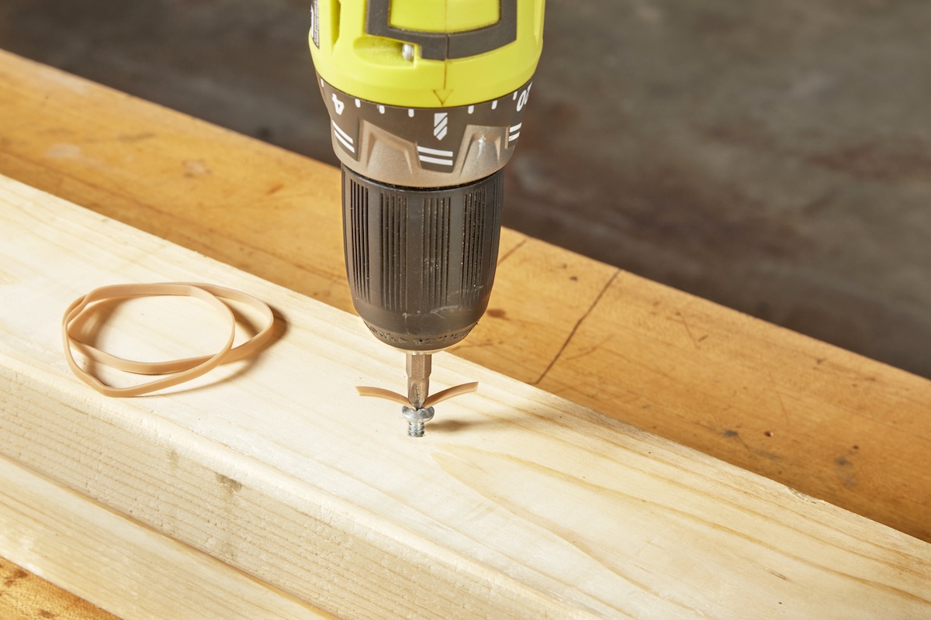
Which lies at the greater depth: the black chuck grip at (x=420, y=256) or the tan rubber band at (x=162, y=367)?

the tan rubber band

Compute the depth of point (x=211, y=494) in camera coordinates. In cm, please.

It's roughly 42cm from the lens.

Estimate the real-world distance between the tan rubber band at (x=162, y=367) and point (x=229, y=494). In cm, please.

approx 5cm

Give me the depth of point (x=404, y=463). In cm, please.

42cm or so.

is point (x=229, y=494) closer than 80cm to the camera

Yes.

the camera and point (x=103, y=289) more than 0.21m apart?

Yes.

